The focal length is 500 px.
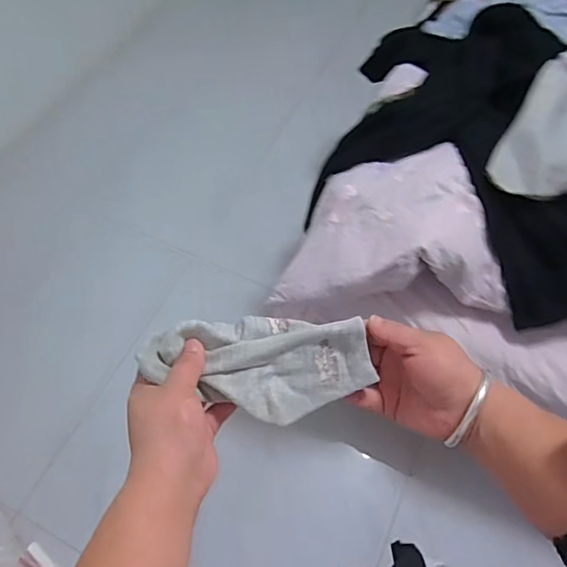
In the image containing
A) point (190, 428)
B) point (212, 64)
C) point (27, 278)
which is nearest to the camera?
point (190, 428)

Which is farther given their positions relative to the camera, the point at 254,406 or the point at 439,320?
the point at 439,320

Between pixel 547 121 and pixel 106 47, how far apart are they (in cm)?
136.3

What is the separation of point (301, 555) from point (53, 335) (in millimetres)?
1024

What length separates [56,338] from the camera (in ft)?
5.334

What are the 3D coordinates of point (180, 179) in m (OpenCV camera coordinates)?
(-0.369, -0.374, 1.778)

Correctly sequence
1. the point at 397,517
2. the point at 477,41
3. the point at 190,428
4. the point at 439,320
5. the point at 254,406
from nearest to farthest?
the point at 190,428 < the point at 254,406 < the point at 439,320 < the point at 477,41 < the point at 397,517

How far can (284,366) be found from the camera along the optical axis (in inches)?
14.98

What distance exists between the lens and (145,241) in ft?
5.664

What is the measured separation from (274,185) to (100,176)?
1.978 ft

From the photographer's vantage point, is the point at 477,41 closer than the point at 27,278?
Yes

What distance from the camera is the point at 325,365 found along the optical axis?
38.4cm

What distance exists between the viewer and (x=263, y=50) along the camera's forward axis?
1901mm

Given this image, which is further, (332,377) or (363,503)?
(363,503)

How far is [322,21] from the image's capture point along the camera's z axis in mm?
2000

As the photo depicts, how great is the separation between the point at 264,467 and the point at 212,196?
38.02 inches

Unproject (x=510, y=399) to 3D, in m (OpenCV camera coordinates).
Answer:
(0.164, 0.084, 0.358)

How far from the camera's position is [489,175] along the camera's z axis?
82.2 cm

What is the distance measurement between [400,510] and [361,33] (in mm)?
1782

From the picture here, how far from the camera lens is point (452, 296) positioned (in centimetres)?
84.4

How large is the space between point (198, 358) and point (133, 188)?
57.75 inches

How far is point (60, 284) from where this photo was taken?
163.6cm

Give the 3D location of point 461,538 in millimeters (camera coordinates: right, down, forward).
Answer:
(414, 594, 1155)
